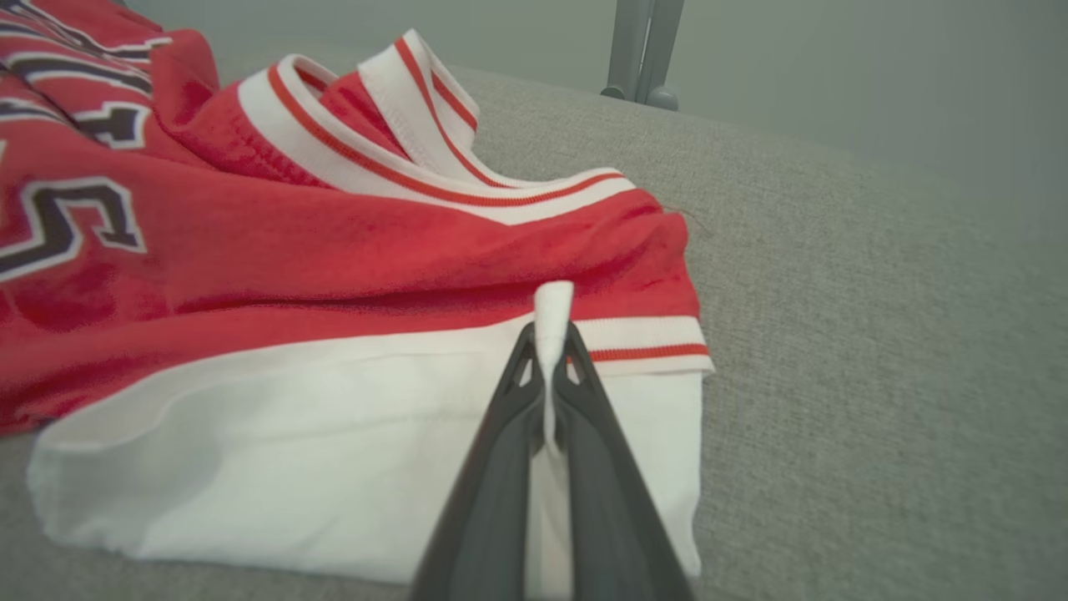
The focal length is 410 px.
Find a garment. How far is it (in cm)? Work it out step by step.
Location: (276, 268)
Endpoints: (332, 572), (362, 65)
Apparent span = sqrt((362 - 332)^2 + (572 - 65)^2) = 508 px
Actual span ≈ 13.9 cm
Depth = focal length * actual span / apparent span = 410 * 13.9 / 508 = 11.2 cm
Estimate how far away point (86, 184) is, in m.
0.10
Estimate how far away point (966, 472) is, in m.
0.10
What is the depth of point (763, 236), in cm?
15.9
